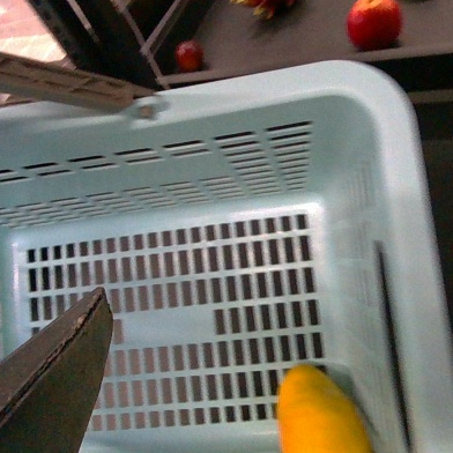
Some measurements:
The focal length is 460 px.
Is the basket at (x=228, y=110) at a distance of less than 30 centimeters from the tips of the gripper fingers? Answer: yes
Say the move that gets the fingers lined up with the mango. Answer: right 3.7 centimeters and down 20.9 centimeters
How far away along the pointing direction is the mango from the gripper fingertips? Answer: 10.8 centimeters
